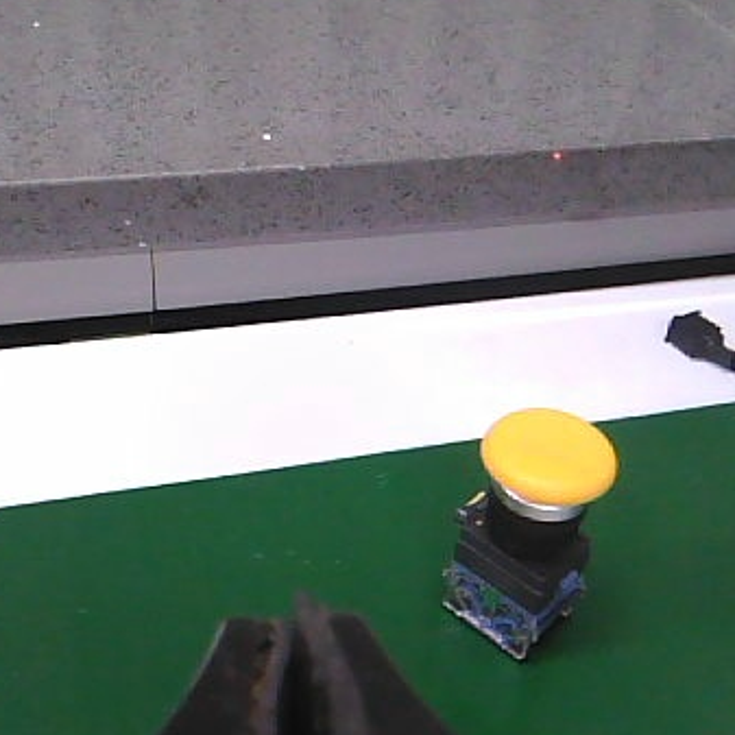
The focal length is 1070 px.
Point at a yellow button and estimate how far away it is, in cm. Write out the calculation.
Position in the image: (548, 456)
Edges: (483, 456), (616, 456)
Apparent span = 616 - 483 = 133 px
Real span ≈ 3.8 cm
Depth = focal length * real span / apparent span = 1070 * 3.8 / 133 = 30.6 cm
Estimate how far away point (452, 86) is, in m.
0.60
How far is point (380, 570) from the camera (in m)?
0.37
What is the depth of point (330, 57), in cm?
62.2
